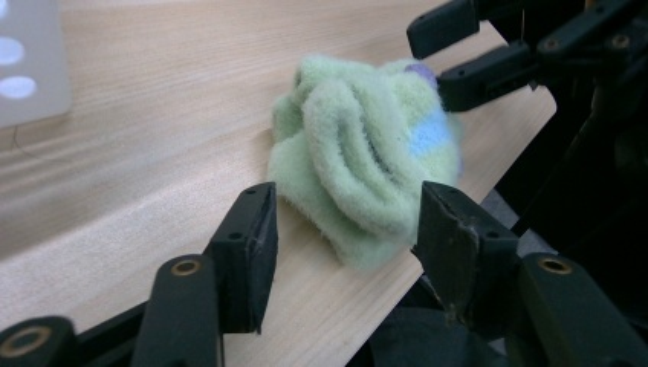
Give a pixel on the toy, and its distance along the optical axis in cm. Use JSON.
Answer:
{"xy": [367, 156], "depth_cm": 12.9}

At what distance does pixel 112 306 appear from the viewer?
10.5cm

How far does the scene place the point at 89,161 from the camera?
12.1 centimetres

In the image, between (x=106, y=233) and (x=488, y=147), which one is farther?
(x=488, y=147)

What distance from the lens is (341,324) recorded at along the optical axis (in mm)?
139

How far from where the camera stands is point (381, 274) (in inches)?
6.29

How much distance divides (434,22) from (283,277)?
16.0 centimetres

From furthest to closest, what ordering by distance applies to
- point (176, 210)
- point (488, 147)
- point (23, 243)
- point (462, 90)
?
1. point (488, 147)
2. point (462, 90)
3. point (176, 210)
4. point (23, 243)

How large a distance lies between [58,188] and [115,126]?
32 millimetres

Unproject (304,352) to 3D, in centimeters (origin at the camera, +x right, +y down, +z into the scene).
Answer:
(-0.7, 6.5, 12.7)

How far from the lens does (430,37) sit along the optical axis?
191mm

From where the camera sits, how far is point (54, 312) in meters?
0.098

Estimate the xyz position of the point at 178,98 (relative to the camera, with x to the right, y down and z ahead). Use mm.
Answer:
(-66, -39, 150)

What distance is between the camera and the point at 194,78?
0.159m

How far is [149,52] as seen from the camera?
0.502ft

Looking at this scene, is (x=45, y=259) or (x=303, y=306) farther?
(x=303, y=306)

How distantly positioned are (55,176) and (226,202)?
5.9 cm

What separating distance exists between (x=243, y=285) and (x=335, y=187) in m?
0.063
